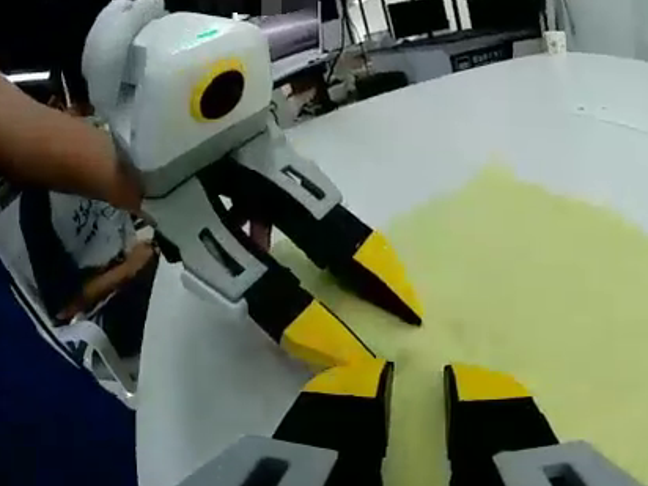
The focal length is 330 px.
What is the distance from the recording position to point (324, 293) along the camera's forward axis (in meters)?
0.255

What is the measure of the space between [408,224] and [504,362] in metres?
0.172

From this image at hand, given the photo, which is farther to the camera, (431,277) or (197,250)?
(431,277)

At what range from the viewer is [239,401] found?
7.97 inches

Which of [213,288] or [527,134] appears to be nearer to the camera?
[213,288]

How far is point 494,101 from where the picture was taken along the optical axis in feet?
1.784

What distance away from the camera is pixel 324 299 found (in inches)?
9.79

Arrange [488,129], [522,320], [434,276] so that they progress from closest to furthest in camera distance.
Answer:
[522,320]
[434,276]
[488,129]

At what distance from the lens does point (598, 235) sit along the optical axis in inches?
6.80

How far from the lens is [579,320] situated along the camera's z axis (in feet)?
0.448

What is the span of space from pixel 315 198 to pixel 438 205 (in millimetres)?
152

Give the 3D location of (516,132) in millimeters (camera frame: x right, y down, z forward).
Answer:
(256, -149, 375)

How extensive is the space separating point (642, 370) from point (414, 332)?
13.1cm

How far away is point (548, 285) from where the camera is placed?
0.166m

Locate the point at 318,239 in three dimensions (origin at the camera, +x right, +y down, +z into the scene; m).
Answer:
(-0.003, -0.002, 0.203)

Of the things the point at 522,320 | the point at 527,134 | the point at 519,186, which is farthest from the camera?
the point at 527,134

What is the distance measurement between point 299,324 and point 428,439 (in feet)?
0.272

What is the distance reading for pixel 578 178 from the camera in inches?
9.31

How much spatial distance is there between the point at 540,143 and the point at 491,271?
23.8 centimetres

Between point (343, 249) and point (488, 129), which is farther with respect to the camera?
point (488, 129)

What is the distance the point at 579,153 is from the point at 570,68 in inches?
24.55

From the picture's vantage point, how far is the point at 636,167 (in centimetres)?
20.6

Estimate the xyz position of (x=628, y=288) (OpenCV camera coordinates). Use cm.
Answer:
(17.0, 3.3, 13.0)
